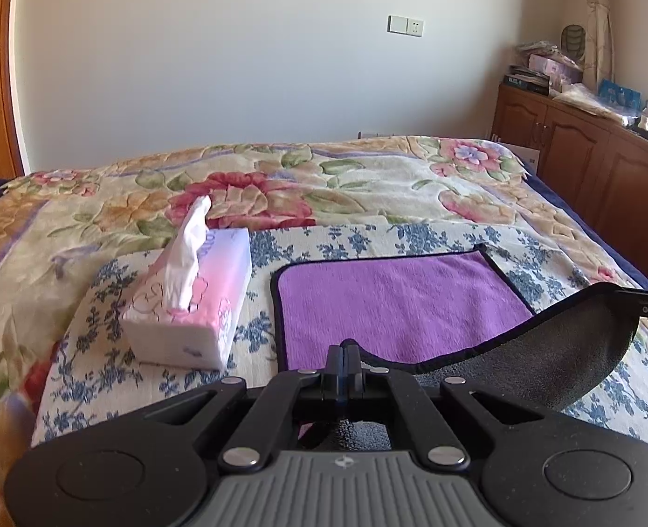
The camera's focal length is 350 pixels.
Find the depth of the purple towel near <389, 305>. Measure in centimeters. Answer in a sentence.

I'd estimate 34.4 cm.

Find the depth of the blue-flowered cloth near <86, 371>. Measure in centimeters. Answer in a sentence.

I'd estimate 25.5 cm.

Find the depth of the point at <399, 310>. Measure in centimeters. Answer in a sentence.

I'd estimate 33.7 cm.

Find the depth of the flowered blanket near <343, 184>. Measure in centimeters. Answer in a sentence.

I'd estimate 67.8 cm.

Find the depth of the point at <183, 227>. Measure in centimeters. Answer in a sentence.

I'd estimate 29.0 cm.

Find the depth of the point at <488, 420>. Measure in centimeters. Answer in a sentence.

I'd estimate 6.7 cm.

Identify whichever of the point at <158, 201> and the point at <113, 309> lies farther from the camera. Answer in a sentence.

I think the point at <158, 201>.

